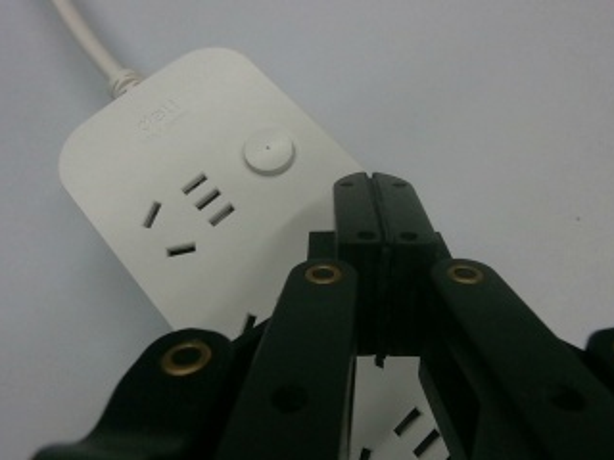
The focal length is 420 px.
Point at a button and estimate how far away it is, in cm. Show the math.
Location: (269, 152)
Endpoints: (244, 152), (294, 152)
Size in pixels = 294 - 244 = 50 px
Real size ≈ 1.4 cm
Distance from the camera = focal length * real size / size in pixels = 420 * 1.4 / 50 = 11.8 cm
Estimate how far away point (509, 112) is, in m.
0.17
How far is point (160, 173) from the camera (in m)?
0.12
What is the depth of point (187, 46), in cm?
17.5
